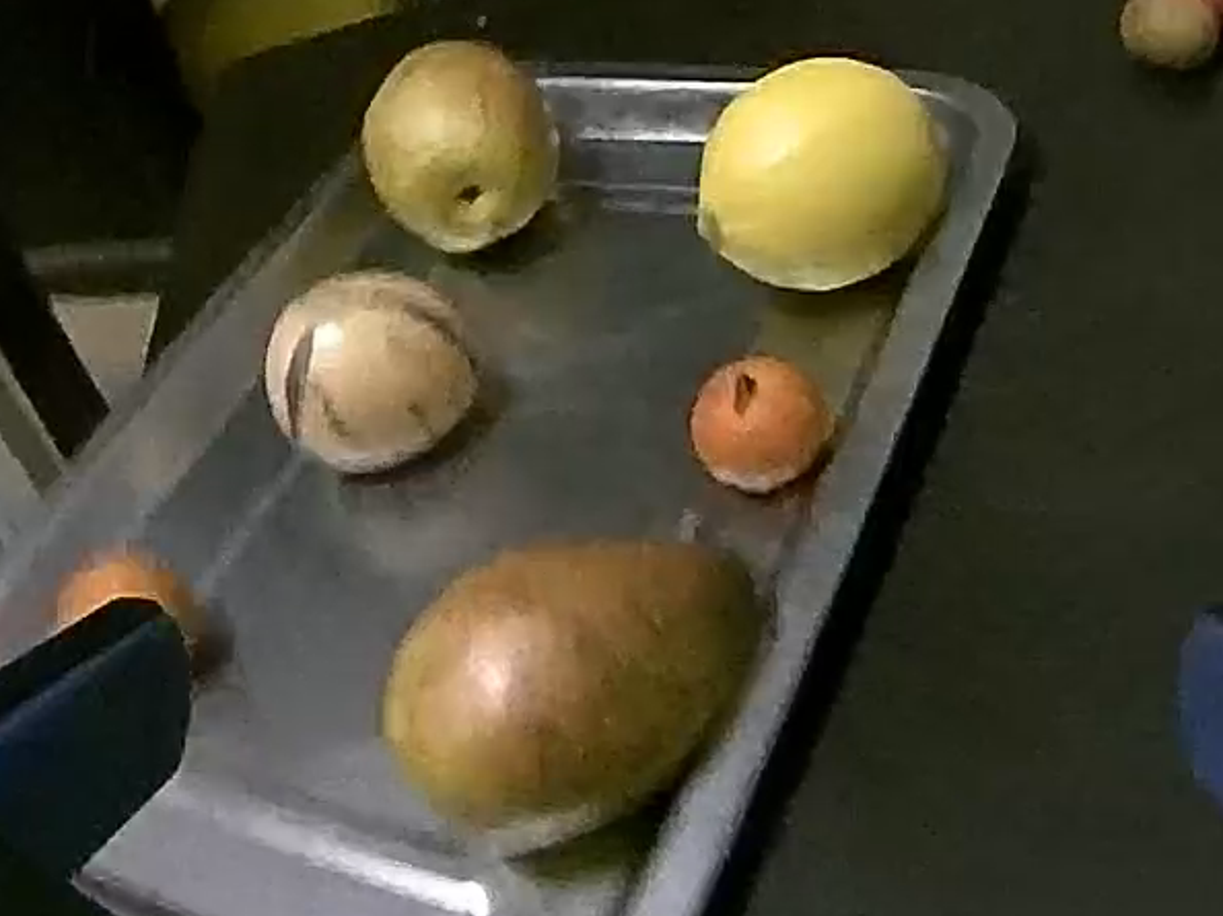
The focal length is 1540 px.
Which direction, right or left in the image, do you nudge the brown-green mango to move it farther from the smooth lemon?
left
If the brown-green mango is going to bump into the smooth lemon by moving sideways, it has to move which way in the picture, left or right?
right
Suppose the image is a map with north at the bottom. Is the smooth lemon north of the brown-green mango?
no
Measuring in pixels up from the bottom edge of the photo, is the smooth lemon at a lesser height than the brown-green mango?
no
